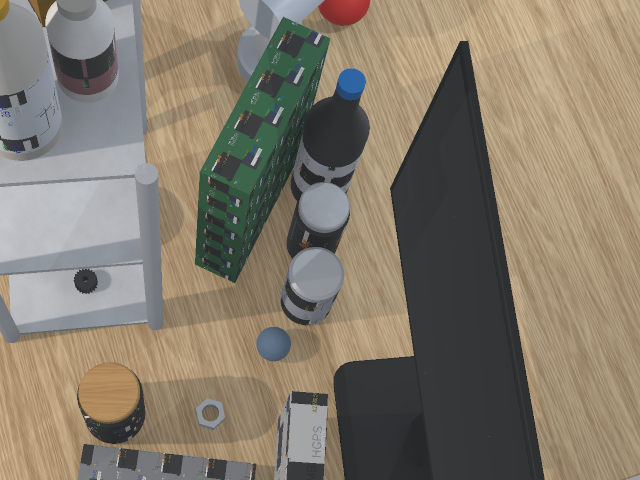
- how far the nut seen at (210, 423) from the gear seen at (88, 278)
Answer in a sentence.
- That's roughly 23 cm.
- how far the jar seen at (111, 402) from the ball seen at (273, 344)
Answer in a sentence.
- That's roughly 23 cm.
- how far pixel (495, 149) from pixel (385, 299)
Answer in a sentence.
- That's roughly 27 cm.
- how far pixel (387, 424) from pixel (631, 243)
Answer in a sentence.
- That's roughly 42 cm.
